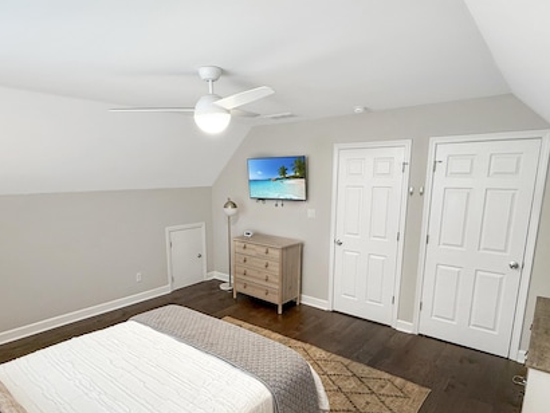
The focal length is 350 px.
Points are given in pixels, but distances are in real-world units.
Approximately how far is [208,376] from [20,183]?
281 centimetres

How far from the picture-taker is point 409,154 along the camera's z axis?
3.61m

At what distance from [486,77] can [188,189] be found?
3738mm

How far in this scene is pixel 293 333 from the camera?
3621 mm

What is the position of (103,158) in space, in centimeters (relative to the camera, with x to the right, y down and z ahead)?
(-185, -49, 369)

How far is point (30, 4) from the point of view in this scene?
148cm

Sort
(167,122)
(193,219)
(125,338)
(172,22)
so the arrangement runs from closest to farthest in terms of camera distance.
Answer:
(172,22)
(125,338)
(167,122)
(193,219)

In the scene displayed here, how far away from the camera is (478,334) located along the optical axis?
10.9 ft

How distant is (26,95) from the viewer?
2.70 metres

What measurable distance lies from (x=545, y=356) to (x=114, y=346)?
2498 mm

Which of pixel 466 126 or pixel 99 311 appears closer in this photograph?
pixel 466 126

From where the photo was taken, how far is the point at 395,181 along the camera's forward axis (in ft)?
12.2

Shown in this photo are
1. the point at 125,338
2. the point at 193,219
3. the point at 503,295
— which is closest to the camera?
the point at 125,338

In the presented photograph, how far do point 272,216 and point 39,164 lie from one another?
2726mm

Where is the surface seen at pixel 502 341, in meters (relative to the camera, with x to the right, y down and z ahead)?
(2.08, 1.26, 3.21)

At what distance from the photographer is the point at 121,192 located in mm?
4248

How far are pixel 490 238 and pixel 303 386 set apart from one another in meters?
2.29

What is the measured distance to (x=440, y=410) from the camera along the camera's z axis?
245 cm

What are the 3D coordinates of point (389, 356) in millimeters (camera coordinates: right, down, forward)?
(1070, 1423, 3201)

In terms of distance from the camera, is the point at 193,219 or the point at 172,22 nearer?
the point at 172,22

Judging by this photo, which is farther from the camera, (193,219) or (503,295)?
(193,219)

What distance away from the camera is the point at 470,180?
3.31 m

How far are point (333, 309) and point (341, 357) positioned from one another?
43.2 inches
